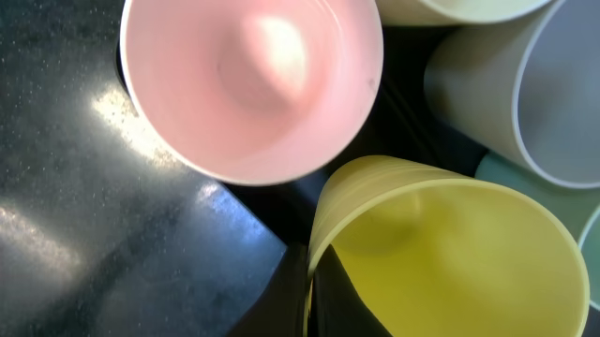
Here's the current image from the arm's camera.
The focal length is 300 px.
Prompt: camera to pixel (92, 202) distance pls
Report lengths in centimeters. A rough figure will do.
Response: 18cm

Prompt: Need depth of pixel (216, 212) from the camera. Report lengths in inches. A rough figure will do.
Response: 8in

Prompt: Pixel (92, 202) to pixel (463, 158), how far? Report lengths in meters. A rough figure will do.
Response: 0.23m

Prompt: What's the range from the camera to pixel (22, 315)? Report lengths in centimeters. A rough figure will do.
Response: 19cm

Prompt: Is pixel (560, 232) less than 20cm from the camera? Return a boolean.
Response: true

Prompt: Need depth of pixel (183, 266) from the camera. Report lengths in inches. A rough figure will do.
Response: 8in

